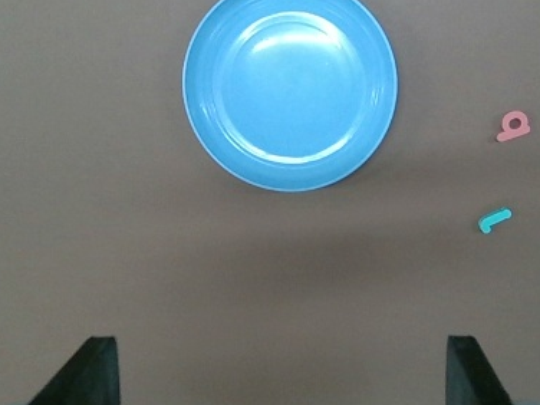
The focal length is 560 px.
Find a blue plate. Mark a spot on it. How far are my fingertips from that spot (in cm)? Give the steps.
Where the fingertips would meet: at (284, 349), depth ≈ 16.4 cm
Blue plate: at (290, 75), depth ≈ 52.9 cm
Ahead = object depth - fingertip depth = 52.9 - 16.4 = 36.5 cm
Right of the fingertips ≈ -1.6 cm
Down from the fingertips ≈ -12.2 cm
Distance = √(ahead² + right² + down²) = √(36.5² + (-1.6)² + (-12.2)²) = 38.5 cm
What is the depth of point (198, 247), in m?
0.563
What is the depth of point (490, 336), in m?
0.566
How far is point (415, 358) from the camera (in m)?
0.572
